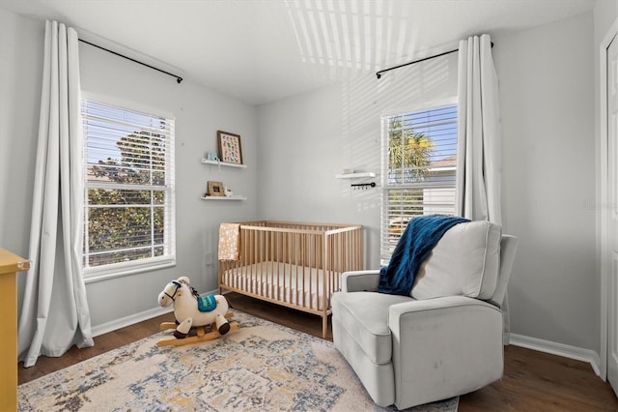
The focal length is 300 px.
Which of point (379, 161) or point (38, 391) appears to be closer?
point (38, 391)

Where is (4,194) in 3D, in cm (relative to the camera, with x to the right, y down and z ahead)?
(-204, -7, 202)

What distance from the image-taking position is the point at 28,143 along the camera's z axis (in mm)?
2119

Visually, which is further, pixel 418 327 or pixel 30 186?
pixel 30 186

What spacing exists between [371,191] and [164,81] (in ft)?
7.56

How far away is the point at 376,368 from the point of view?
1.49 metres

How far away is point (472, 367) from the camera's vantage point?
61.2 inches

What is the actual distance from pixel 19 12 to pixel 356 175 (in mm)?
2790

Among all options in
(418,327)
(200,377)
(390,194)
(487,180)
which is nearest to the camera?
(418,327)

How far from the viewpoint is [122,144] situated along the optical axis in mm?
2680

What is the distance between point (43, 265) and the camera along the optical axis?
6.78ft

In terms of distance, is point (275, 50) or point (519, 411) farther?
point (275, 50)

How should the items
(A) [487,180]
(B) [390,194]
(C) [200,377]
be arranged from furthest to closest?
(B) [390,194] > (A) [487,180] > (C) [200,377]

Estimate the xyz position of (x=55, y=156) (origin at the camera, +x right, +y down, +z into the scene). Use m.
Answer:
(-1.79, -0.35, 2.12)

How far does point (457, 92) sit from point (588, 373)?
2.14m

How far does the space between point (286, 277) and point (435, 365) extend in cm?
162

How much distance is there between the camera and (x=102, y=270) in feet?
8.33

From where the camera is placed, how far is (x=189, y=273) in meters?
3.21

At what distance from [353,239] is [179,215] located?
1.80 metres

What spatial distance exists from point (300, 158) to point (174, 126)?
138 centimetres

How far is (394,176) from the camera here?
2.91 m

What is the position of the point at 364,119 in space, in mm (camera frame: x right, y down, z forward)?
(561, -874, 3037)

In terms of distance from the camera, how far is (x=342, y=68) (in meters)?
2.86
